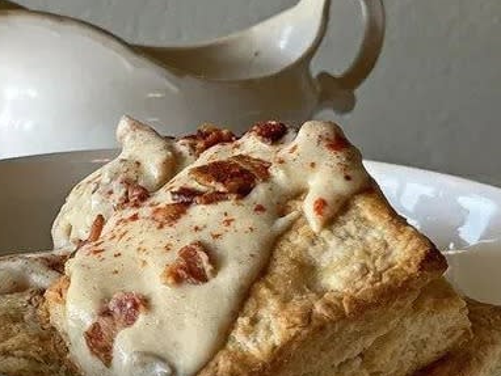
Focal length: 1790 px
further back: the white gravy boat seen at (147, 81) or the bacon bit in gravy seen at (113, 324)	white gravy boat
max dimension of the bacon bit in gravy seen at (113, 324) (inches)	0.8
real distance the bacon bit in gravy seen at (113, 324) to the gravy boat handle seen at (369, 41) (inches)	16.8
